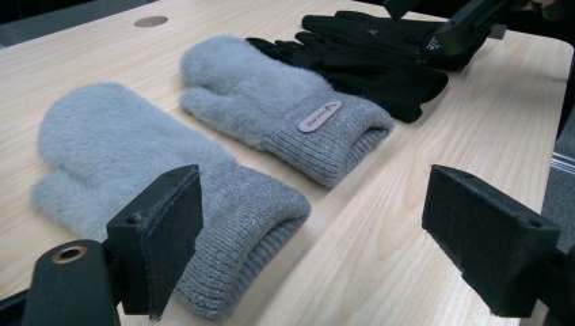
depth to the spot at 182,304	0.15m
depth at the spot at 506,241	0.07m
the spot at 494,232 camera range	0.07m
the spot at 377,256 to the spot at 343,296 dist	0.03m
